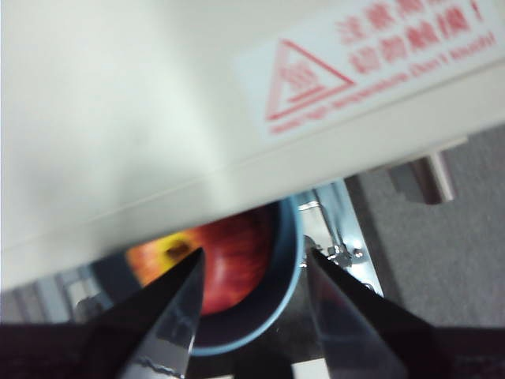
**Gripper-frame vertical error to the apple at (229, 260), in centimeters?**
About 1.8 centimeters down.

**How far past the fingertips, in the pointing direction, is the apple at (229, 260), in centimeters?**
Estimated 2.5 centimeters.

**Would you say the apple at (229, 260) is left or right of the gripper?**
My answer: left.

